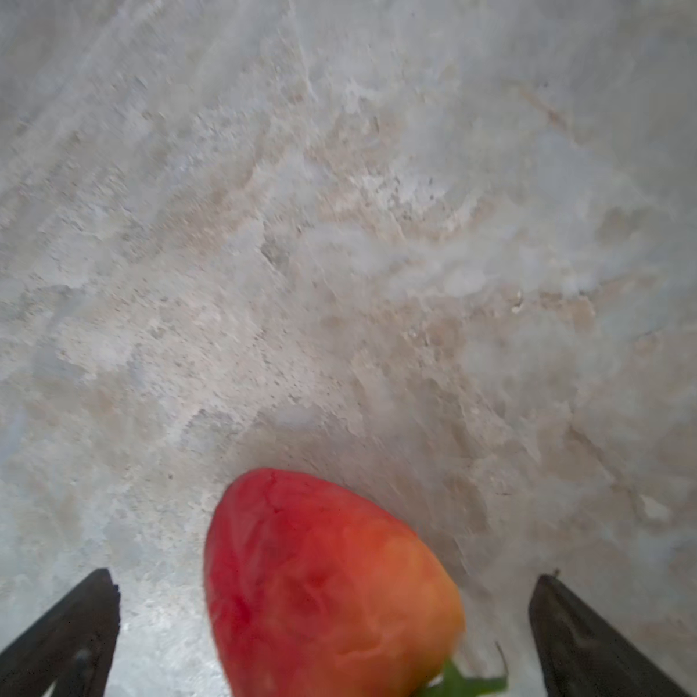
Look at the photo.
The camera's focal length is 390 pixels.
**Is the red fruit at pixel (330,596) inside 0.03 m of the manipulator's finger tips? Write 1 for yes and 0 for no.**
1

